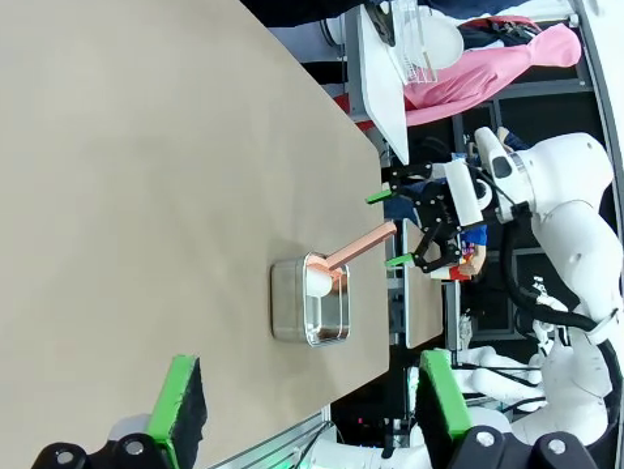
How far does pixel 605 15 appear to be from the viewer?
407.7 centimetres

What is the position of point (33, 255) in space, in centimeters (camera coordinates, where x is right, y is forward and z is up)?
(-19.9, 29.8, -1.4)

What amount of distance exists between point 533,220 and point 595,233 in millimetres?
95

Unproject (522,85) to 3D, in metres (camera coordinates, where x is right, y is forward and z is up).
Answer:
(2.307, 4.667, 1.632)

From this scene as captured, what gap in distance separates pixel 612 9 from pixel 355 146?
193.60 inches

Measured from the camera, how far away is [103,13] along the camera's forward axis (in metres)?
0.370

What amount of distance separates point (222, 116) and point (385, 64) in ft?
3.915

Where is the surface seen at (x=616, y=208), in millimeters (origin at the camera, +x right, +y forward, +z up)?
(3061, 4075, 273)

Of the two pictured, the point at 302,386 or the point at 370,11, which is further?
the point at 370,11

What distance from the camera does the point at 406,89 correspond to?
2.156 metres

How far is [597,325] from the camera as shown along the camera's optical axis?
560 mm

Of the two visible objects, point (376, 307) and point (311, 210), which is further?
point (376, 307)

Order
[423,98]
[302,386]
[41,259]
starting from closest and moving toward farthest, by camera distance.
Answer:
[41,259] < [302,386] < [423,98]

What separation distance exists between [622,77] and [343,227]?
4604 millimetres

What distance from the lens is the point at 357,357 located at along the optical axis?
952 mm

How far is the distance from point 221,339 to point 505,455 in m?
0.441

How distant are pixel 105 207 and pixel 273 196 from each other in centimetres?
32.0

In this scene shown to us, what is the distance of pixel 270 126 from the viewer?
0.674m

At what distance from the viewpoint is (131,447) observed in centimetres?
10.0

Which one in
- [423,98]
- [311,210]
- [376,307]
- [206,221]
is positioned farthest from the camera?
[423,98]

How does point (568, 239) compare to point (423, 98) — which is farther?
point (423, 98)

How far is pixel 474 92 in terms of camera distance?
2074 millimetres

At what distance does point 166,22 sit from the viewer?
1.500 ft
